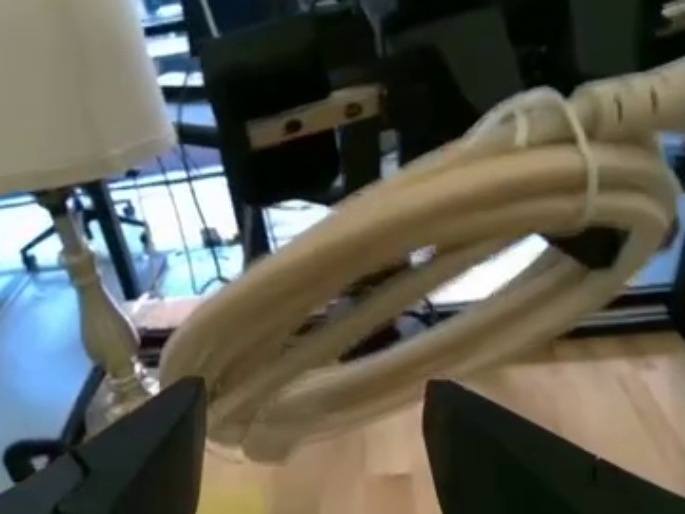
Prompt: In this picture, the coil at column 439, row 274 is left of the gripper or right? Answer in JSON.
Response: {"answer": "right"}

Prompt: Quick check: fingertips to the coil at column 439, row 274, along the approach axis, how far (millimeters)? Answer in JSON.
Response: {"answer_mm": 27}

